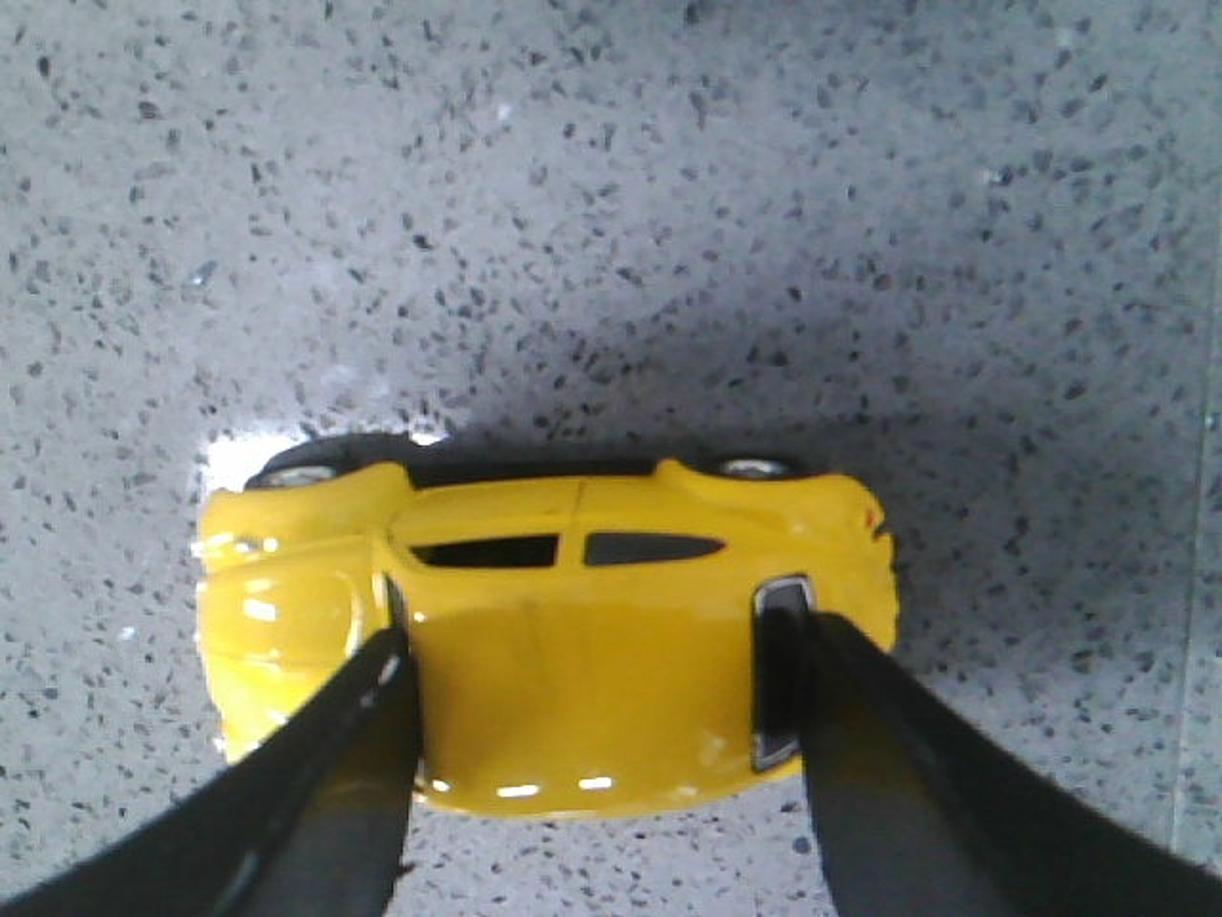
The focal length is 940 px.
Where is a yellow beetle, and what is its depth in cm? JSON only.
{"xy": [600, 616], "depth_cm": 11.4}
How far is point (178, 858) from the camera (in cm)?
6.9
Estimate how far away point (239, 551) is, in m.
0.13
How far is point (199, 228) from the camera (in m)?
0.15
